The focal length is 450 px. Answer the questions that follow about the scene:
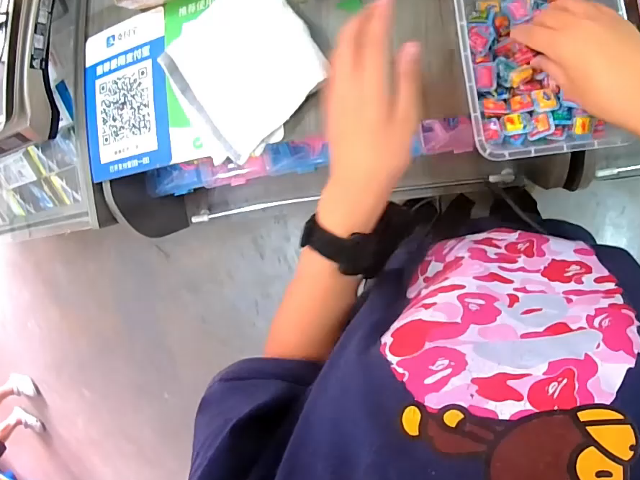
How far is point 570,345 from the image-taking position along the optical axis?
21.7cm

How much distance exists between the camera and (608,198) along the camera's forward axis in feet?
3.72

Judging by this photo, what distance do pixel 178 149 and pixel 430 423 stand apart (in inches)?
16.88

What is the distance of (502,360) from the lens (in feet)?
0.73

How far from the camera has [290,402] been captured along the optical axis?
274 millimetres

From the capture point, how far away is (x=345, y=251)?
34.8 centimetres

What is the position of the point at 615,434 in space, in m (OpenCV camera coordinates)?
(0.131, 0.096, 0.160)

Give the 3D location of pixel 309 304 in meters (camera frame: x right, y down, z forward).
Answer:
(-0.010, 0.050, 0.351)

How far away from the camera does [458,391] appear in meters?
0.21

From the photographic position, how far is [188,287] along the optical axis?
162.0cm

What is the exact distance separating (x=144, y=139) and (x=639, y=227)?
134.5 cm

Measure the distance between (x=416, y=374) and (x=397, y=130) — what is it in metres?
0.18

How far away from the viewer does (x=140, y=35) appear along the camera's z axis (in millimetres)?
494

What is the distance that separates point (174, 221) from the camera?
0.75 meters

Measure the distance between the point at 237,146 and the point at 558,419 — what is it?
40.4 centimetres

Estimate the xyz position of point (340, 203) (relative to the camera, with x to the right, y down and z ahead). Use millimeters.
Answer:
(15, -28, 340)
